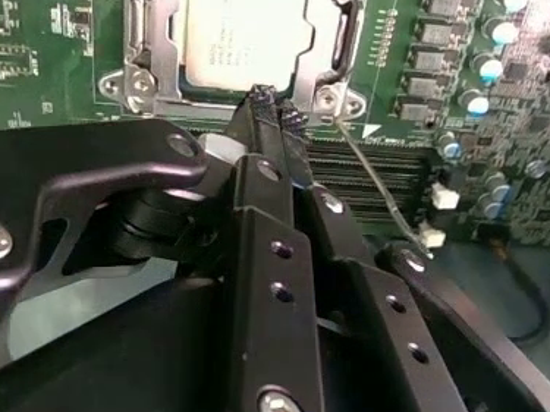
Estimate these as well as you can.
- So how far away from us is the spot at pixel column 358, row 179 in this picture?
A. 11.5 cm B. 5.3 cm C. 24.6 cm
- C.
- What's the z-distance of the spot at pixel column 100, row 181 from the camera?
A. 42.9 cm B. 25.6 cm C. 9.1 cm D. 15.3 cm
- C.
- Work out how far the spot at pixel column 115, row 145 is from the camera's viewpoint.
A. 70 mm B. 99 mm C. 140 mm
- B.
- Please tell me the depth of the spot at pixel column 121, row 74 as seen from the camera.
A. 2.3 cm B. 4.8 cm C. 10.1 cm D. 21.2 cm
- D.
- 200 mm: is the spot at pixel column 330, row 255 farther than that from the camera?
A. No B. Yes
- A.
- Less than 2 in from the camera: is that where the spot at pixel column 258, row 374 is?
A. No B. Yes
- A.
